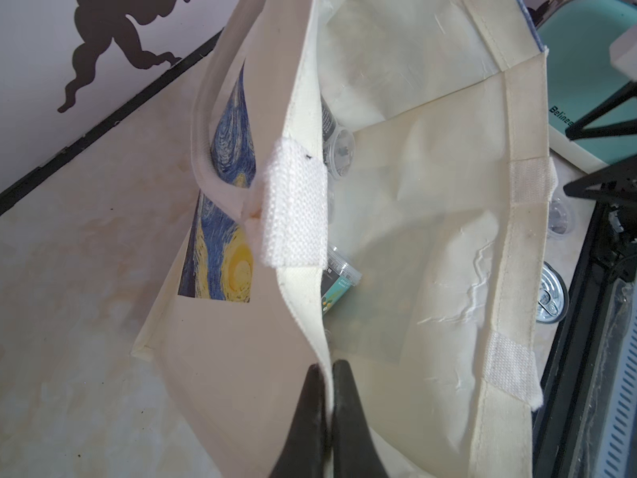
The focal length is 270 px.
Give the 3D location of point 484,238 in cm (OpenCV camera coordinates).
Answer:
(15.3, -0.1, 24.4)

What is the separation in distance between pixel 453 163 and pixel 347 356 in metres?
0.22

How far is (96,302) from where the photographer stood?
13.08 inches

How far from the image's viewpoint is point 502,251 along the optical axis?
0.765ft

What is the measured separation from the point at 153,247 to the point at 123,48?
289 mm

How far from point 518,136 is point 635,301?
0.41m

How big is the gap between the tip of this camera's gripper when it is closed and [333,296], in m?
0.21

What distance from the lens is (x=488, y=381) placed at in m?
0.20

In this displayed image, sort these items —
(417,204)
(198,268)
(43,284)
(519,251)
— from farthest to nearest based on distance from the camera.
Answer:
(43,284) > (417,204) > (519,251) > (198,268)

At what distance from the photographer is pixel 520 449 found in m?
0.18

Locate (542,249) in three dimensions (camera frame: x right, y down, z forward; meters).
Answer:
(0.189, 0.008, 0.222)

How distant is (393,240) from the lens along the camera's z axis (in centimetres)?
30.6

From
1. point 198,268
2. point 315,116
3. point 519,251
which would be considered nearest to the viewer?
point 315,116

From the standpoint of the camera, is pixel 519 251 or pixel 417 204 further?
pixel 417 204

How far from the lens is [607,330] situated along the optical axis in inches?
15.67

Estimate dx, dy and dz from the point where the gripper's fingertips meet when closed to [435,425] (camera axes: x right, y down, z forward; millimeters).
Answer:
(86, 83, 105)

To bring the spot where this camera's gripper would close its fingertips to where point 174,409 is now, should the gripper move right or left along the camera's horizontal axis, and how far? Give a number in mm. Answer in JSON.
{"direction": "left", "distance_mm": 165}

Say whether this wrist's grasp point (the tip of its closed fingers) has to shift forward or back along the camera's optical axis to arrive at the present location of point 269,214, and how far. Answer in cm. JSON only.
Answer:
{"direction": "back", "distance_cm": 2.3}

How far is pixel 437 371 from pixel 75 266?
42.4 cm

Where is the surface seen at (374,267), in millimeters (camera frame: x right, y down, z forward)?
(65, 31, 312)

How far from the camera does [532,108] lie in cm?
22.9

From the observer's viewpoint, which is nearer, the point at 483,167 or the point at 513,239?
the point at 513,239

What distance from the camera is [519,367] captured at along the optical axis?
200 mm

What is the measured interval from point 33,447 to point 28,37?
42.6 cm

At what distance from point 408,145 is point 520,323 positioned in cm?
20.3

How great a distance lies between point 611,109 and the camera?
0.906ft
